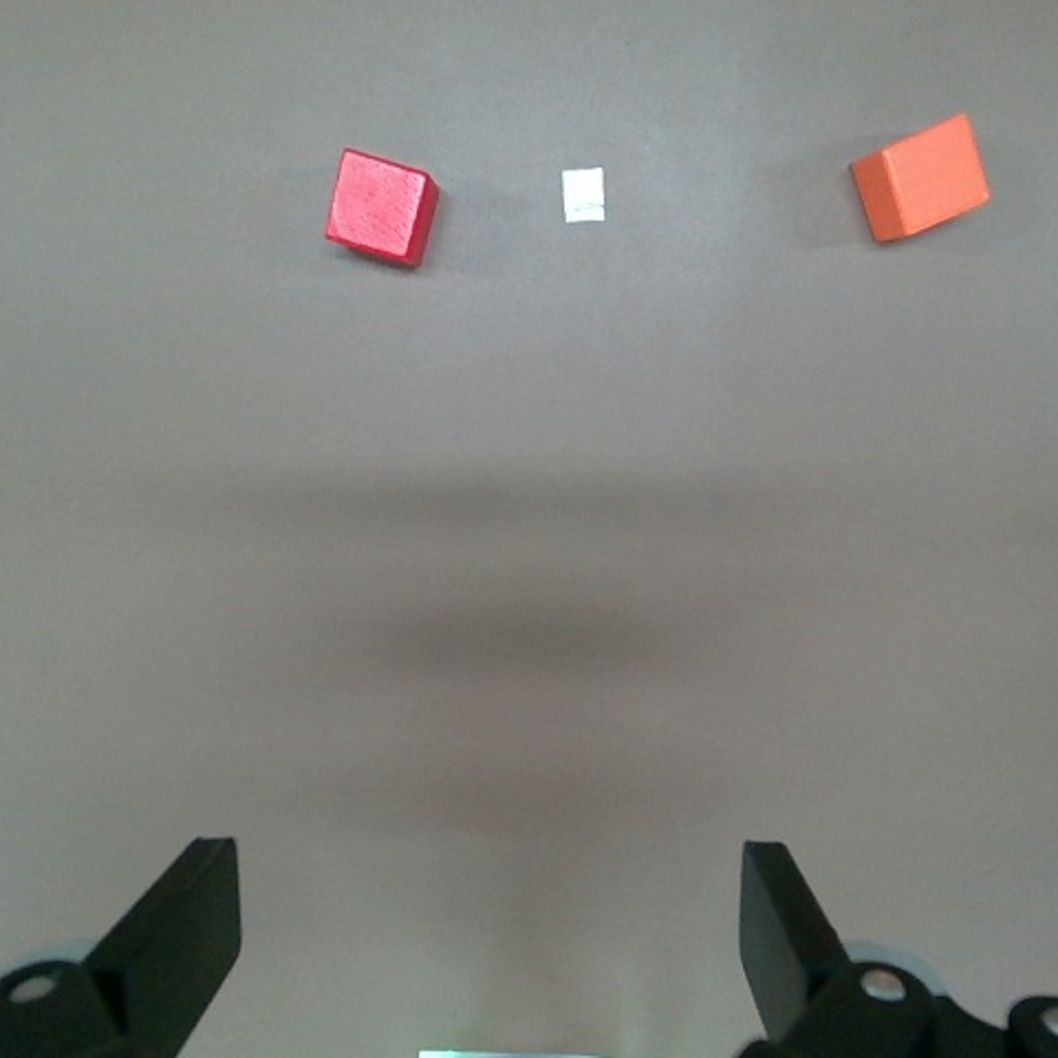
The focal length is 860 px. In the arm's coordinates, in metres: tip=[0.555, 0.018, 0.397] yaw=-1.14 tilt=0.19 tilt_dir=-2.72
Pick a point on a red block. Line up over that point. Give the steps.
Red block: at (386, 199)
Where the gripper would land: (531, 460)
Error right in the picture: about -0.076 m
Error up in the picture: about 0.158 m
Picture right, in the arm's axes = (cos(yaw), sin(yaw)) = (cos(-1.14), sin(-1.14)) = (0.418, -0.909)
Picture up, in the arm's axes = (-sin(yaw), cos(yaw)) = (0.909, 0.418)
Move = error right * picture right + error up * picture up = -0.076 * (0.418, -0.909) + 0.158 * (0.909, 0.418) = (0.112, 0.135) m
New position = tip + move = (0.555, 0.018) + (0.112, 0.135) = (0.667, 0.153) m
Distance to move = sqrt(0.112^2 + 0.135^2) = 0.175 m
Lined up already (within 0.02 m)? 0.175 >= 0.02, so no
